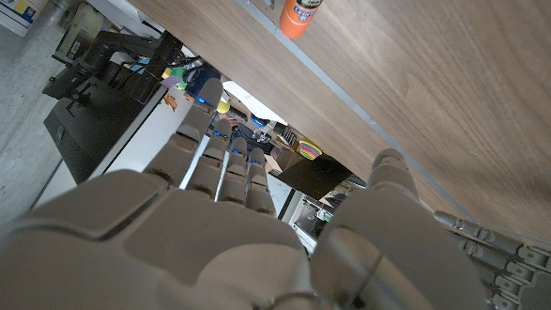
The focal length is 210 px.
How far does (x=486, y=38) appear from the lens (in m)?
0.144

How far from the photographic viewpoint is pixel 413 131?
290 mm

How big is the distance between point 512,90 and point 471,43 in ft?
0.184

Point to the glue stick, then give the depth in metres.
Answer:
[305, 1], 0.156 metres

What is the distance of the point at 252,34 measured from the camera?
0.281 metres

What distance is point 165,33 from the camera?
0.468m

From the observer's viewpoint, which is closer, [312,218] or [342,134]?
[342,134]

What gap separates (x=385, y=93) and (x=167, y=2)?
0.342 m

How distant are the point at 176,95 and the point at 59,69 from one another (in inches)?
37.73

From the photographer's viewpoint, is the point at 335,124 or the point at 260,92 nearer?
the point at 335,124

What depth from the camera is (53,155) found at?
1.544 meters

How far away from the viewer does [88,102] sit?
73.3 centimetres

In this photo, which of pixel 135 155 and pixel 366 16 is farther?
pixel 135 155

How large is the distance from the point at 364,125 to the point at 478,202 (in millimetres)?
258

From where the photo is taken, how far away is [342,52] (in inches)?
8.87

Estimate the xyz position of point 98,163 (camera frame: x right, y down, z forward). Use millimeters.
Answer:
(-517, 24, 598)

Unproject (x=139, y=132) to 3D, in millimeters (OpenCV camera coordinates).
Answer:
(-1277, -192, 1932)

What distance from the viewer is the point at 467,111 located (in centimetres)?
20.9
